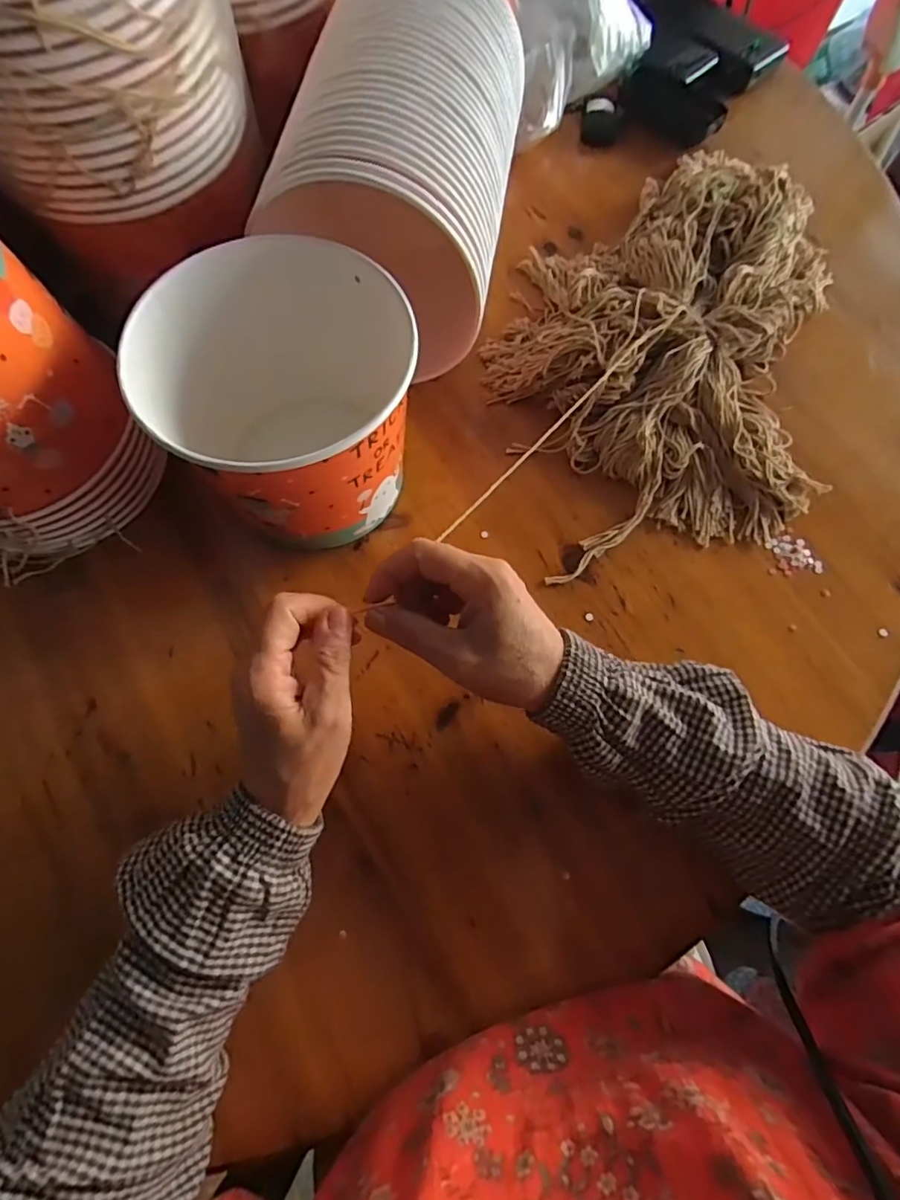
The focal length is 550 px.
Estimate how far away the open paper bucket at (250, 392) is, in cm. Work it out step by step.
Edges: (293, 236), (293, 545)
Real size ≈ 20.6 cm
Size in the image = 545 - 236 = 309 px
Distance = focal length · real size / size in the image = 550 · 20.6 / 309 = 36.7 cm
